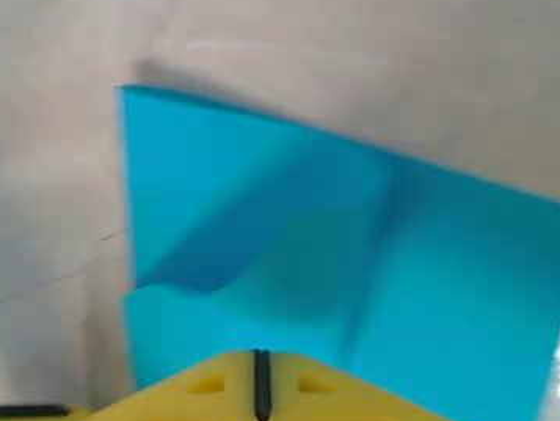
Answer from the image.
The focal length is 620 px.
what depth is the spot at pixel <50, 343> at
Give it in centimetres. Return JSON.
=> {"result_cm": 20.8}
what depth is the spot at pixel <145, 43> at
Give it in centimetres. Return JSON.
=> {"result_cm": 13.4}
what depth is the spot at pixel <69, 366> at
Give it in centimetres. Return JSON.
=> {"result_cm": 20.5}
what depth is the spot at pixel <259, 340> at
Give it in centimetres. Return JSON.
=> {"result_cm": 14.4}
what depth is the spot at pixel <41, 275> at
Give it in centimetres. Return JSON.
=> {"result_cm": 19.6}
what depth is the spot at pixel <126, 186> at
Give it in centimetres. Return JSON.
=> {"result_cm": 15.2}
